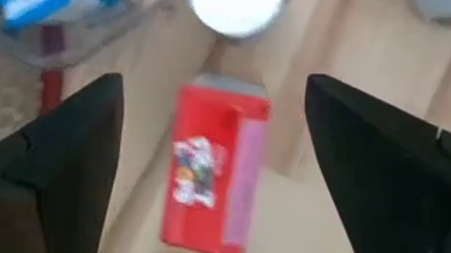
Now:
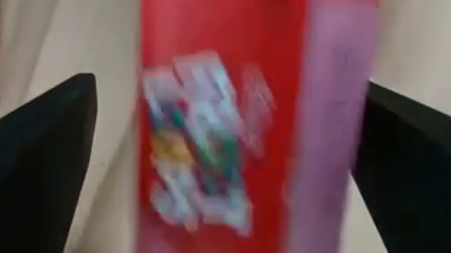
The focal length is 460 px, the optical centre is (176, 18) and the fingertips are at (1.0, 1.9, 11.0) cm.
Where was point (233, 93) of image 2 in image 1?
[209, 154]
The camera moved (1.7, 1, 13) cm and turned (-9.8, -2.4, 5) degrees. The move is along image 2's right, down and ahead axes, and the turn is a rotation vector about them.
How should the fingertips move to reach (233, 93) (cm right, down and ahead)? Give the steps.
Match in image 1: (209, 154)
Lens distortion: small
With the camera's turn undone = (209, 154) rotated by (9.8, 2.4, -5) degrees = (235, 68)
Shift in y = 68 - 93 = -25 px
Pixels from centre = 68 - 18 = 50 px
Depth = (focal length * move down - pixels from centre * move ahead) / shift = (460 * 1 - 50 * 13) / (-25) = (460 - 650) / (-25) = -190 / (-25) = 7.6 cm
Right of the camera = (x - centre x) * depth / focal length = (233 - 176) * 7.6 / 460 = 0.9 cm
Down from the camera = (y - centre y) * depth / focal length = (93 - 18) * 7.6 / 460 = 1.2 cm
Offset = (right, down, depth) - fingertips = (0.9, 1.2, 7.6) - (1.0, 1.9, 11.0) = (-0.1, -0.7, -3.4) cm
Between the fingers? maybe
